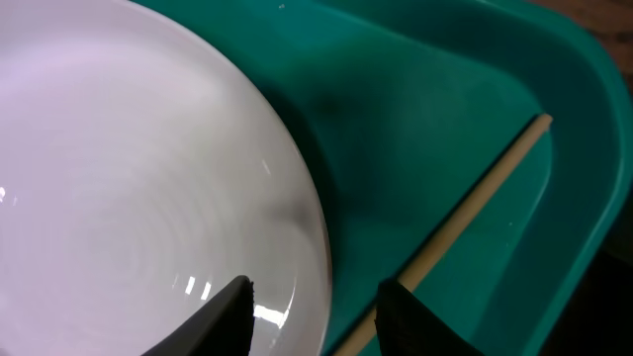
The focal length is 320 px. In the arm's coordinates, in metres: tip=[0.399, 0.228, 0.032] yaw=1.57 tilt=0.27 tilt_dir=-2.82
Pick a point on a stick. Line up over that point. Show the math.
Stick: at (418, 268)
Where the gripper would land: (318, 262)
Gap right in the image ≈ 0.037 m
Gap up in the image ≈ -0.004 m
Image right, in the arm's axes = (cos(yaw), sin(yaw)) = (cos(1.57), sin(1.57)) = (0.001, 1.000)
Image up, in the arm's axes = (-sin(yaw), cos(yaw)) = (-1.000, 0.001)
Move = gap right × image right + gap up × image up = 0.037 × (0.001, 1.000) + (-0.004) × (-1.000, 0.001) = (0.004, 0.037) m
New position = tip + move = (0.399, 0.228) + (0.004, 0.037) = (0.403, 0.265) m
Distance to move = √(0.004² + 0.037²) = 0.037 m
Lined up before moving (within 0.02 m)? 0.037 ≥ 0.02, so no
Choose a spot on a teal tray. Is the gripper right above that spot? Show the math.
Teal tray: at (406, 83)
Where the gripper would land: (318, 262)
Gap right in the image ≈ 0.029 m
Gap up in the image ≈ 0.064 m
Image right, in the arm's axes = (cos(yaw), sin(yaw)) = (cos(1.57), sin(1.57)) = (0.001, 1.000)
Image up, in the arm's axes = (-sin(yaw), cos(yaw)) = (-1.000, 0.001)
Move = gap right × image right + gap up × image up = 0.029 × (0.001, 1.000) + 0.064 × (-1.000, 0.001) = (-0.064, 0.029) m
New position = tip + move = (0.399, 0.228) + (-0.064, 0.029) = (0.335, 0.257) m
Distance to move = √((-0.064)² + 0.029²) = 0.070 m
Lined up (within 0.02 m)? 0.070 ≥ 0.02, so no
